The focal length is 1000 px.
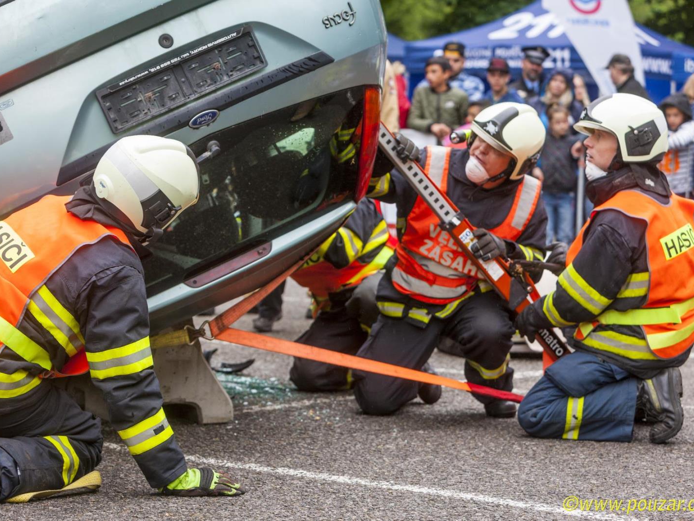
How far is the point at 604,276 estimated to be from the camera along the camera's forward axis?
4.28m

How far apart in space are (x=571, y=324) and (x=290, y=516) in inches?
71.8

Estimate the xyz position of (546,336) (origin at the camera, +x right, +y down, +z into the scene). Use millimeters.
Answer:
(975, 373, 4900)

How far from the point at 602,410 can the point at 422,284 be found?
1.07 metres

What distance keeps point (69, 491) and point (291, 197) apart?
153 centimetres

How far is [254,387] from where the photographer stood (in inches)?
220

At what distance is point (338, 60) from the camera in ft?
12.8

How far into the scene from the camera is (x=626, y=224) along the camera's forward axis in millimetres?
4255

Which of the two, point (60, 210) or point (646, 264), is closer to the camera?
point (60, 210)

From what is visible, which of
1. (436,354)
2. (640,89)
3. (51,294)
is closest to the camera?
(51,294)

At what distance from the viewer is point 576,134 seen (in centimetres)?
1033

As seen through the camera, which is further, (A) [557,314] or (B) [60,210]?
(A) [557,314]

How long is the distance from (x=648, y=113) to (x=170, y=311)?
7.31 ft

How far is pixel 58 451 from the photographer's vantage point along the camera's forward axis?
11.6ft

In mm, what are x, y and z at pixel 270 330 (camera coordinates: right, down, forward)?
(-557, 508, 7296)

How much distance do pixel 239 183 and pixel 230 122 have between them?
0.36 m

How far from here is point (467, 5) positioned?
923 inches

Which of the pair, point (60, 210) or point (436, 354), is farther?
point (436, 354)

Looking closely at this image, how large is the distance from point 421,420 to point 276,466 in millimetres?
1121

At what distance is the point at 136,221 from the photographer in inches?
135

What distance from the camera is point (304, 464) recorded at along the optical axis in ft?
13.2

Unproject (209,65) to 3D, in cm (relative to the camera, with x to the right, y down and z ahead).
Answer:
(-51, -73, 374)

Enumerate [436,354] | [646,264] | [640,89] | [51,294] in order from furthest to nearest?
1. [640,89]
2. [436,354]
3. [646,264]
4. [51,294]
